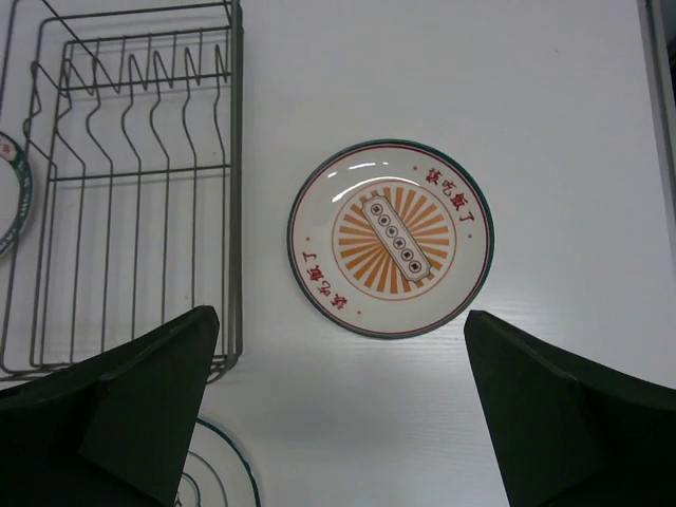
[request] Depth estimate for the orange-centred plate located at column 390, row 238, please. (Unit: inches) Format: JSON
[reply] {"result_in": 16.4}
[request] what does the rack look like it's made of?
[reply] Dark metal wire
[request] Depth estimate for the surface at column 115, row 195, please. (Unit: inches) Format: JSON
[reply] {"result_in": 17.5}
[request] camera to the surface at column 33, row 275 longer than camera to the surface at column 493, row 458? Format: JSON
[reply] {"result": true}
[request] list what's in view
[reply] A dish rack, a plate with a sunburst design, two partly visible round dishes, a white tabletop and two dark gripper fingers.
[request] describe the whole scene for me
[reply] The camera looks down at a white, slightly shiny surface, with two dark gripper fingers reaching in from the bottom corners. A wire rack stands on the left and a decorated plate with red Chinese characters lies near the middle. Parts of two more round, green-rimmed dishes show at the left edge and at the bottom.
